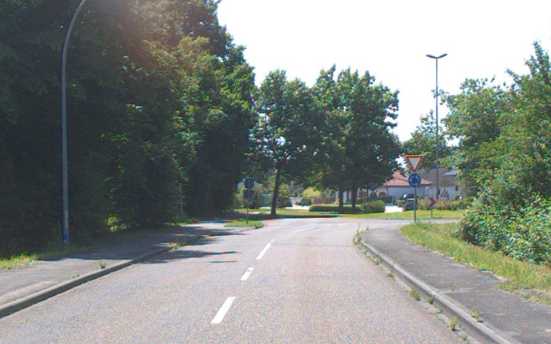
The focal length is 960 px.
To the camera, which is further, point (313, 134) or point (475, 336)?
point (313, 134)

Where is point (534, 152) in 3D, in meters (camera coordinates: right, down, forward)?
(8.72, -0.62, 32.02)

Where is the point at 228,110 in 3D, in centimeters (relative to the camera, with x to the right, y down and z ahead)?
(-327, -402, 6710)

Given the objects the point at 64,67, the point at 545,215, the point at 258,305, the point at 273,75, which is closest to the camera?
the point at 258,305

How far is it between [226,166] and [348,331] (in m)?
55.6

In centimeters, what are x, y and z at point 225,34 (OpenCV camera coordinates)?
(-408, -1068, 7932)

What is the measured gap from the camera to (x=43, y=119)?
30.5m

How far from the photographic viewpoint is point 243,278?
17813mm

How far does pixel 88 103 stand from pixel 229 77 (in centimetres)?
4161

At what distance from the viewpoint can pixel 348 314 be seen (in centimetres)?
1246

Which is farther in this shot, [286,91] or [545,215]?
[286,91]

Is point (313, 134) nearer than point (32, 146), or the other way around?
point (32, 146)

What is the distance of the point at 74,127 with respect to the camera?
32.0m

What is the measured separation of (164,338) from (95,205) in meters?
27.4

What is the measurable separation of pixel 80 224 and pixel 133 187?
15.6m

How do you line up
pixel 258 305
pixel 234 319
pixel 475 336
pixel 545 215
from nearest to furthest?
pixel 475 336 < pixel 234 319 < pixel 258 305 < pixel 545 215

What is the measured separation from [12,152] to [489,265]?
17.3 metres

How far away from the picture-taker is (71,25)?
26896 mm

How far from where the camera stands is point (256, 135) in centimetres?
7095

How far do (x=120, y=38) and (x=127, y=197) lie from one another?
1952cm

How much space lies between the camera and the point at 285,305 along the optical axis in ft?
44.4

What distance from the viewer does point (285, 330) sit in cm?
1102

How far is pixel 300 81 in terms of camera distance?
7263cm
